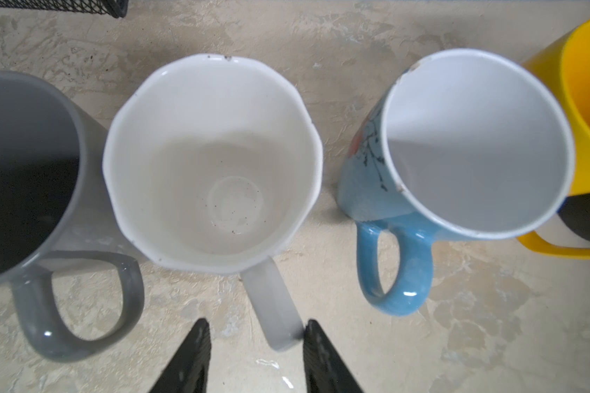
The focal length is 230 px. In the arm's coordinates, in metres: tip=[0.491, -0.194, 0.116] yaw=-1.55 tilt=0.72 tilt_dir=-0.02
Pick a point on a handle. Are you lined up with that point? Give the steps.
Handle: at (49, 335)
Where the gripper would land if lowered vertically: (260, 333)
Error right in the picture ~ -0.082 m
Error up in the picture ~ 0.001 m
Picture right, in the arm's axes = (cos(yaw), sin(yaw)) = (cos(-1.55), sin(-1.55)) = (0.021, -1.000)
Picture up, in the arm's axes = (-sin(yaw), cos(yaw)) = (1.000, 0.021)
Move = error right * picture right + error up * picture up = -0.082 * (0.021, -1.000) + 0.001 * (1.000, 0.021) = (-0.001, 0.082) m
New position = tip + move = (0.491, -0.194) + (-0.001, 0.082) = (0.490, -0.112) m
Length of the move = sqrt((-0.001)**2 + 0.082**2) = 0.082 m
Lined up (within 0.02 m)? 0.082 >= 0.02, so no
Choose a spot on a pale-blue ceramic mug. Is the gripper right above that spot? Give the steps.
Pale-blue ceramic mug: at (461, 149)
Where the gripper would land if lowered vertically: (260, 333)
Error right in the picture ~ 0.111 m
Error up in the picture ~ 0.081 m
Picture right, in the arm's axes = (cos(yaw), sin(yaw)) = (cos(-1.55), sin(-1.55)) = (0.021, -1.000)
Picture up, in the arm's axes = (-sin(yaw), cos(yaw)) = (1.000, 0.021)
Move = error right * picture right + error up * picture up = 0.111 * (0.021, -1.000) + 0.081 * (1.000, 0.021) = (0.083, -0.109) m
New position = tip + move = (0.491, -0.194) + (0.083, -0.109) = (0.574, -0.303) m
Length of the move = sqrt(0.083**2 + (-0.109)**2) = 0.137 m
Lined up (within 0.02 m)? 0.137 >= 0.02, so no
